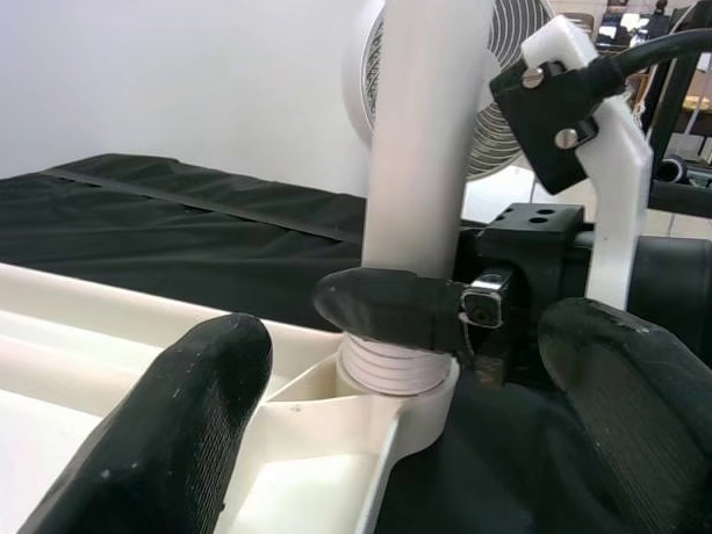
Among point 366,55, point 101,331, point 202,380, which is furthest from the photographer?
point 366,55

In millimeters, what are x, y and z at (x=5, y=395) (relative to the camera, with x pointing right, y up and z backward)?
(-156, -57, -211)

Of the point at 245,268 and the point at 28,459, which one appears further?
the point at 245,268

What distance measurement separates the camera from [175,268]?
34.1 centimetres

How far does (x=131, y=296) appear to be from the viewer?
0.789 feet

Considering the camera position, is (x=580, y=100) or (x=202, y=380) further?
(x=580, y=100)

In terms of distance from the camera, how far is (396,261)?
167mm

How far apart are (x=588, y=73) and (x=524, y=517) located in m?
0.164

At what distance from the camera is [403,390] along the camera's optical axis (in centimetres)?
18.2

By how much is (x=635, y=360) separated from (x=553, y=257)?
0.068 meters

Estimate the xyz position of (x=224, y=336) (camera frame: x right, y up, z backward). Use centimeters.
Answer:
(-2.4, -1.2, -8.5)

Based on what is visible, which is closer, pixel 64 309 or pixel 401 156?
pixel 401 156

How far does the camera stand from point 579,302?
0.318 ft

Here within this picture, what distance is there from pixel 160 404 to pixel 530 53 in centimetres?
12.4

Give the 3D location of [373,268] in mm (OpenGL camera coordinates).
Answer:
(6, -1, -167)

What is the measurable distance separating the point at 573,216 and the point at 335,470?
0.127 metres

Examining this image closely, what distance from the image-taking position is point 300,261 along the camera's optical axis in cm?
35.6

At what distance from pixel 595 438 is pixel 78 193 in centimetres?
50.6

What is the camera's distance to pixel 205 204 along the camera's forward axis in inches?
17.80

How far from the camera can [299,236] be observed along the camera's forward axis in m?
0.399

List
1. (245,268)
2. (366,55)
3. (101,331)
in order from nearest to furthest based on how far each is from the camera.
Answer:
1. (101,331)
2. (245,268)
3. (366,55)

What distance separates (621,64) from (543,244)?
51 mm

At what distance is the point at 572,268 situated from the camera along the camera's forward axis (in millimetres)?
136
